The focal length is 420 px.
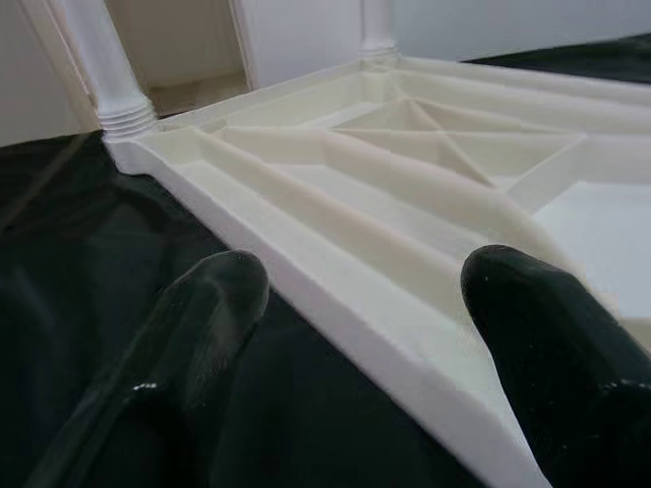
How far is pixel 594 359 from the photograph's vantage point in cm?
5.9

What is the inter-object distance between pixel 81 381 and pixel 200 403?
15.8 centimetres

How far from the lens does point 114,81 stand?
337mm

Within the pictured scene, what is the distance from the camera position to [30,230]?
1.027 ft

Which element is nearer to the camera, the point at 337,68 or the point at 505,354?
the point at 505,354

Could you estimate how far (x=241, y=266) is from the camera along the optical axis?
8.7 centimetres

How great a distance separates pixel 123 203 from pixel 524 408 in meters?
0.335

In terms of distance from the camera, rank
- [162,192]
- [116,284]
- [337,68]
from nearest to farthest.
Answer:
[116,284], [162,192], [337,68]

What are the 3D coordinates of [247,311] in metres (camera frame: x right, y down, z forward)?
(-0.017, 0.014, 0.083)

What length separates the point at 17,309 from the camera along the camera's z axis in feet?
0.757

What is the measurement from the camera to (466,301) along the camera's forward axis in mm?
97

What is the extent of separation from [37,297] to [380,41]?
17.48 inches

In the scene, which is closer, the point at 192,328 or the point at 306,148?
the point at 192,328

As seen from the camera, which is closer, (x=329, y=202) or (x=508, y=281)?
(x=508, y=281)

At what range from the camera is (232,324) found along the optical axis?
2.95 inches

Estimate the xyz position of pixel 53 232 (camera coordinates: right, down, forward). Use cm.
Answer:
(-20.9, -0.8, 30.7)

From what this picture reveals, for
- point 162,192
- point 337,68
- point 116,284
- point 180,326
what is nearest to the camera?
point 180,326

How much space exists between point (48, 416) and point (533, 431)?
0.187m

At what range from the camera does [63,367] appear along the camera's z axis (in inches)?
7.53

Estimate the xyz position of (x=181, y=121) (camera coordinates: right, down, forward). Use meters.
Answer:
(-0.136, -0.111, 0.374)

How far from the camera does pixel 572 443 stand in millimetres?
62

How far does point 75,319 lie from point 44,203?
0.190m

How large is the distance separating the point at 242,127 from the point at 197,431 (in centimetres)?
34.4
